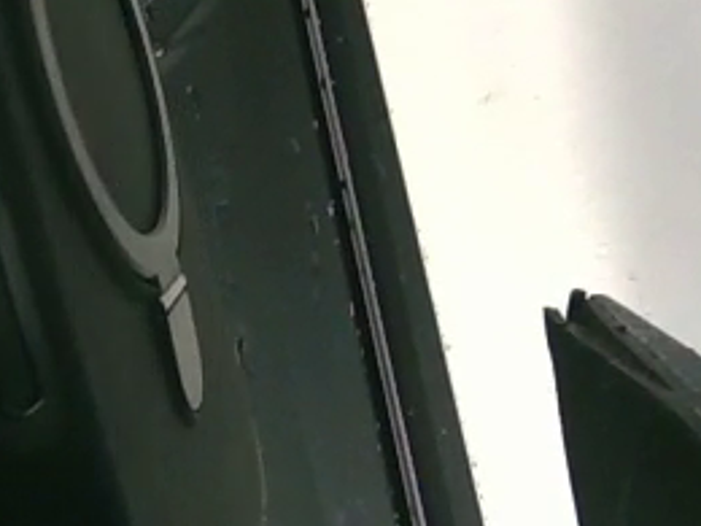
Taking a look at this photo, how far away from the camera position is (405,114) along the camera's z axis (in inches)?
16.89

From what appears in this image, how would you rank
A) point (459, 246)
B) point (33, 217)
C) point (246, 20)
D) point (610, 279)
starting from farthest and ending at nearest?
point (246, 20)
point (459, 246)
point (610, 279)
point (33, 217)

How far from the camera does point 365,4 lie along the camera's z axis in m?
0.447

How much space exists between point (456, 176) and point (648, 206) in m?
0.078

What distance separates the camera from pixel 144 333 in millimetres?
114

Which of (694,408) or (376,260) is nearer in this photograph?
(694,408)

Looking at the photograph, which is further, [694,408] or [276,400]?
[276,400]

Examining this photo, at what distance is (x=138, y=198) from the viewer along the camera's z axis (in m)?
0.123

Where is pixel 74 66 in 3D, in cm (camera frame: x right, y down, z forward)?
(-2.9, -2.1, 11.0)

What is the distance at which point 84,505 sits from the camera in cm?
9.6

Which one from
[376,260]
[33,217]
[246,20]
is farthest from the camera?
[246,20]

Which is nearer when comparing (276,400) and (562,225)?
(562,225)

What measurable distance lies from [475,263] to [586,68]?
8.4 cm

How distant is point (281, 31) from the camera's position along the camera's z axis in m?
0.471

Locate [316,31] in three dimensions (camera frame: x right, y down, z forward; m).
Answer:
(-0.015, -0.105, 0.467)

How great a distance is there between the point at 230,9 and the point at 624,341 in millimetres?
399

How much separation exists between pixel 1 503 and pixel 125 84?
0.055 metres

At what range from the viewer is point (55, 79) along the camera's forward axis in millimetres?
99

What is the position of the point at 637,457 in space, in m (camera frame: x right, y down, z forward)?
(0.030, 0.020, 0.113)

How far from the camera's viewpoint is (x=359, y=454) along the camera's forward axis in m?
0.425

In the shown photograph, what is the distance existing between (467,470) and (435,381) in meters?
0.036

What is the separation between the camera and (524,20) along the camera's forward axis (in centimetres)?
40.3

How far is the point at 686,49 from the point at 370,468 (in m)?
0.199
